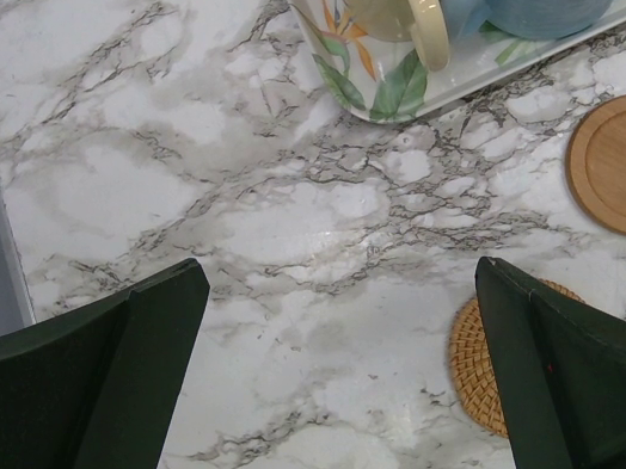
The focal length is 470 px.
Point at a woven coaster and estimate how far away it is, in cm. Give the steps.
Position in the image: (471, 368)
Opposite edges: (458, 314), (484, 426)
Size in the image = √((484 − 458)² + (426 − 314)²) = 115 px
True size ≈ 6.9 cm
Depth = focal length × true size ÷ size in the image = 470 × 6.9 ÷ 115 = 28.2 cm
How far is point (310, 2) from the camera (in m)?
0.324
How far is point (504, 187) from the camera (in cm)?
30.2
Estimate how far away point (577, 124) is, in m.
0.299
